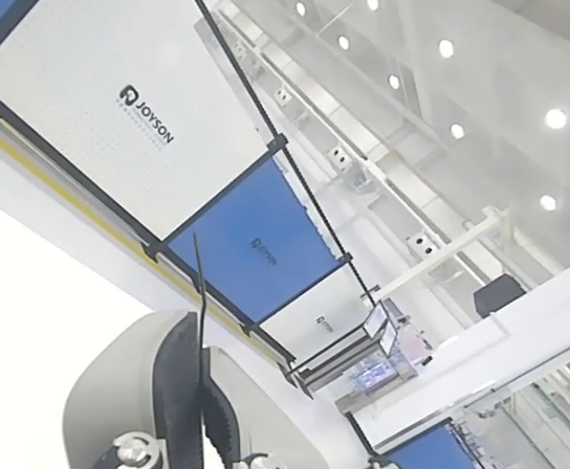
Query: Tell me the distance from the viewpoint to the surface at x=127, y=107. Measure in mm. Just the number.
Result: 2261
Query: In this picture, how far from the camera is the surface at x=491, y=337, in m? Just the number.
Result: 3.557
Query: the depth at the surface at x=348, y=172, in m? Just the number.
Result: 5.972
